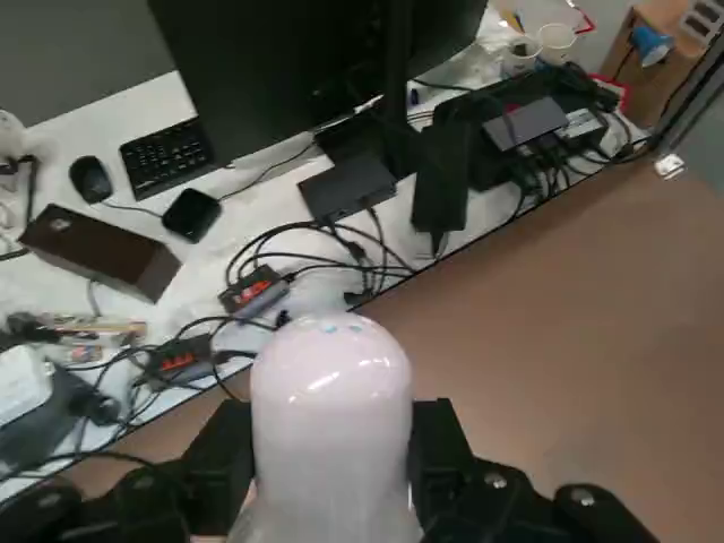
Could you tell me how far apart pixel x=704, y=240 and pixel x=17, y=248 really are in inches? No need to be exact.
45
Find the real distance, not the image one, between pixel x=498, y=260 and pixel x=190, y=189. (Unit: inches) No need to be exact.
21
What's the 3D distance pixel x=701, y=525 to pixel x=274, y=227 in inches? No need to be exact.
28
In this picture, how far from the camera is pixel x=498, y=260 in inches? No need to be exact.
27
